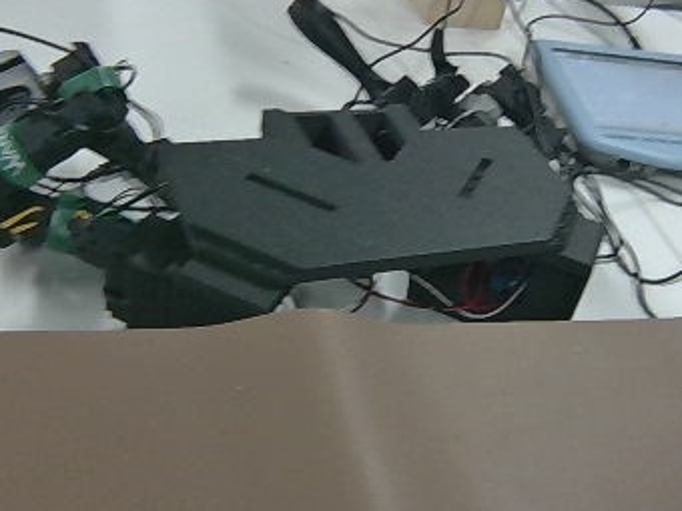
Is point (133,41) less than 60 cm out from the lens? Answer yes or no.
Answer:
No.
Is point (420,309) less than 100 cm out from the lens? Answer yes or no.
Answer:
Yes.
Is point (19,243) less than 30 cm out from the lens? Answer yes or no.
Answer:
No.
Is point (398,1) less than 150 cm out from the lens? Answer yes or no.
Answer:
Yes.
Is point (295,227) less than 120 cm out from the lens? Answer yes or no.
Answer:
Yes.
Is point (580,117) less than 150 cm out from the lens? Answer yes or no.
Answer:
Yes.
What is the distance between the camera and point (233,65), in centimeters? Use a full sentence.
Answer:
Point (233,65) is at a depth of 87.9 cm.
